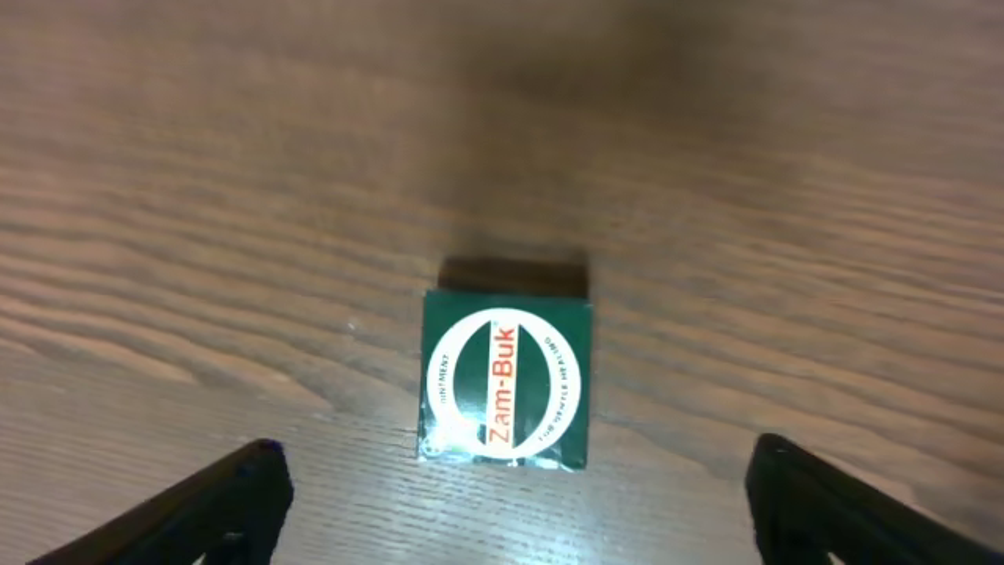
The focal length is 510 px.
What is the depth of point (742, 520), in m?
0.208
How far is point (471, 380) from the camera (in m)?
0.185
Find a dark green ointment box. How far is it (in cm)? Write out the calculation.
Position in the image: (504, 408)
Edges: (422, 375), (589, 385)
Size in pixels = sqrt((589 - 422)^2 + (385 - 375)^2) = 167 px
True size ≈ 6.1 cm
Depth = focal length * true size / size in pixels = 510 * 6.1 / 167 = 18.6 cm
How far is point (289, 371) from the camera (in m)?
0.217
